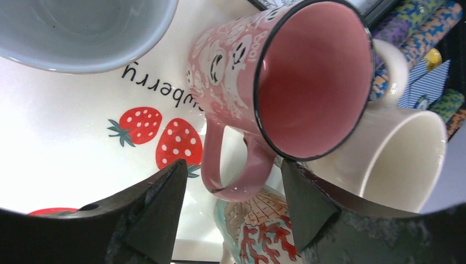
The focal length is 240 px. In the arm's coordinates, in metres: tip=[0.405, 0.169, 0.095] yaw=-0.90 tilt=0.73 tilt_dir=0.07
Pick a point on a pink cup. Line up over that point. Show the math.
Pink cup: pixel (247, 68)
Spot straight below the gripper: (233, 163)
Gap right in the picture ≈ -0.003 m
Gap up in the picture ≈ 0.059 m
Picture right, in the arm's axes = (cos(yaw), sin(yaw)) = (cos(-0.90), sin(-0.90)) = (0.622, -0.783)
Picture up, in the arm's axes = (-sin(yaw), cos(yaw)) = (0.783, 0.622)
Move = gap right · picture right + gap up · picture up = -0.003 · (0.622, -0.783) + 0.059 · (0.783, 0.622) = (0.044, 0.039) m
New position = tip + move = (0.405, 0.169) + (0.044, 0.039) = (0.449, 0.208) m
Distance to move = √(0.044² + 0.039²) = 0.059 m
Lined up already (within 0.02 m)? 0.059 ≥ 0.02, so no
